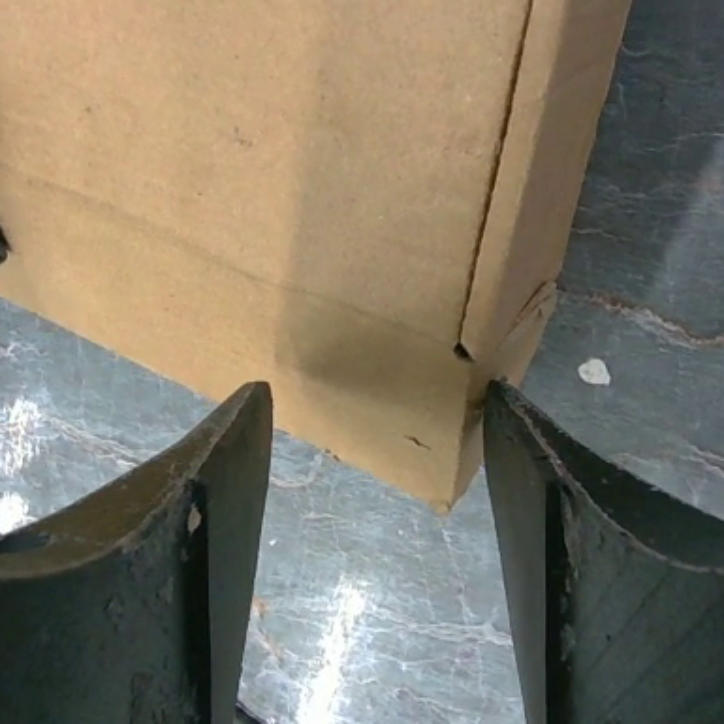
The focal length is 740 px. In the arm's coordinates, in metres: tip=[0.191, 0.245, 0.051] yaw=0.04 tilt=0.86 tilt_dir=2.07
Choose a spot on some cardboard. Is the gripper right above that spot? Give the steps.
Cardboard: pixel (266, 110)
Where the gripper would land: (374, 403)
Gap right in the picture ≈ -0.020 m
Gap up in the picture ≈ 0.059 m
Picture right, in the arm's axes = (cos(yaw), sin(yaw)) = (cos(0.04), sin(0.04)) = (0.999, 0.040)
Picture up, in the arm's axes = (-sin(yaw), cos(yaw)) = (-0.040, 0.999)
Move = gap right × picture right + gap up × picture up = -0.020 × (0.999, 0.040) + 0.059 × (-0.040, 0.999) = (-0.022, 0.058) m
New position = tip + move = (0.191, 0.245) + (-0.022, 0.058) = (0.169, 0.303) m
Length of the move = √((-0.022)² + 0.058²) = 0.062 m
Lined up (within 0.02 m)? 0.062 ≥ 0.02, so no
